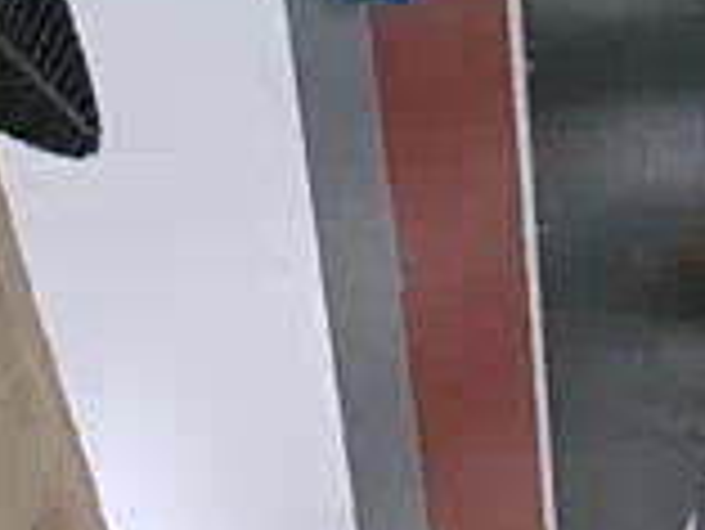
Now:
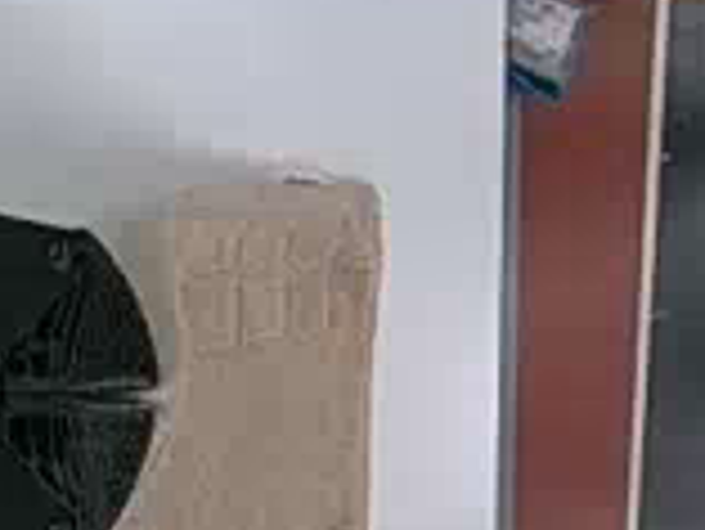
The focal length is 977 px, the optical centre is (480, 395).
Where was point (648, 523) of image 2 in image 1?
[562, 443]
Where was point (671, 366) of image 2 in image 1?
[564, 282]
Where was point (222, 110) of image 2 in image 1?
out of view
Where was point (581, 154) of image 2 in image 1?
[441, 64]
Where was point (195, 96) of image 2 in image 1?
out of view
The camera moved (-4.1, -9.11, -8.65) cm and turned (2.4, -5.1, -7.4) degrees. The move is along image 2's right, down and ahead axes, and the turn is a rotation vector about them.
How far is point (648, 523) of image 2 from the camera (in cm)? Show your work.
Same point in image 1: (562, 443)
Lens distortion: small
Corrected for the turn = (562, 443) rotated by (-2.4, 5.1, 7.4) degrees = (641, 501)
Disparity in y = 501 - 523 = -22 px
Pixels from centre = 501 - 395 = 106 px
Depth = (focal length · move down - pixels from centre · move ahead) / disparity = (977 · (-9.11) - 106 · (-8.65)) / (-22) = (-8900.47 - (-916.9)) / (-22) = -7983.57 / (-22) = 362.9 cm
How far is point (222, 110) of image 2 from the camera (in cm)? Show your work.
Same point in image 1: out of view, so can't triangulate
Depth ≈ 39.6 cm
